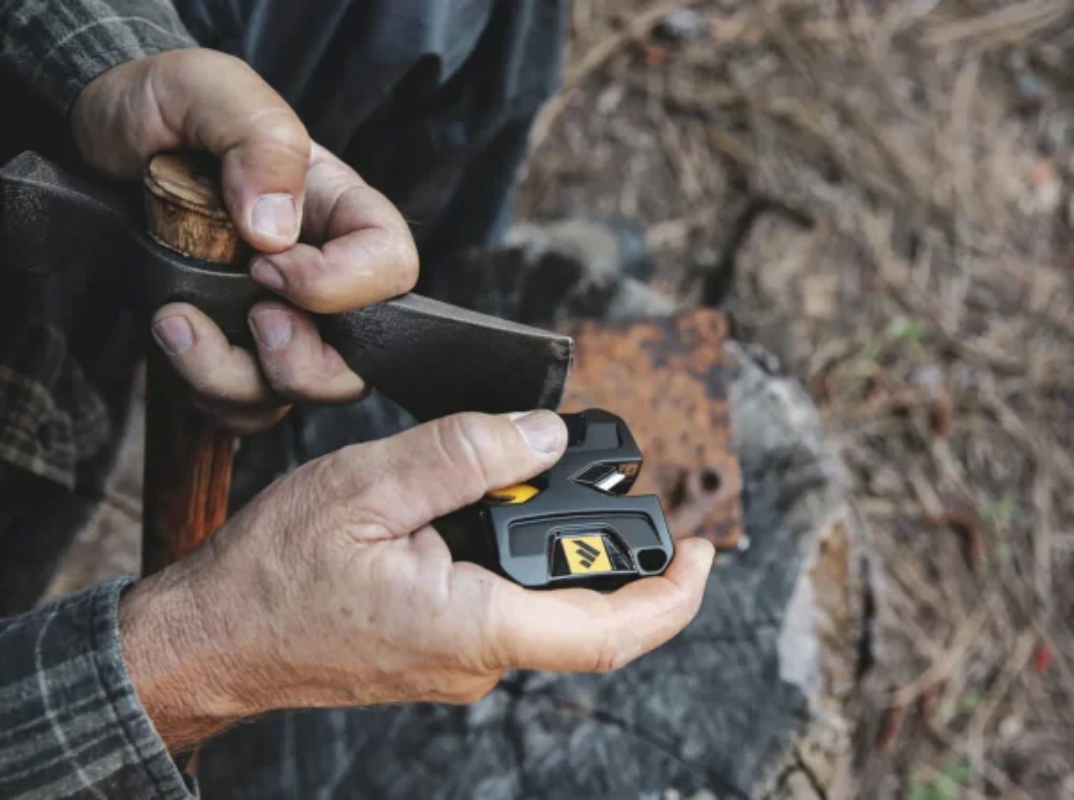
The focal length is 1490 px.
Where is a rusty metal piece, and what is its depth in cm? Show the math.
Pixel: (668, 412)
Edges: (623, 323), (734, 548)
Size in the image = sqrt((734 - 623)^2 + (548 - 323)^2) = 251 px
Actual size: about 9.5 cm
Distance from the camera = focal length * actual size / size in the image = 1490 * 9.5 / 251 = 56.4 cm
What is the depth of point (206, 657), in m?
0.377
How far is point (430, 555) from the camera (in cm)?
36.0
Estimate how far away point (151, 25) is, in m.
0.454
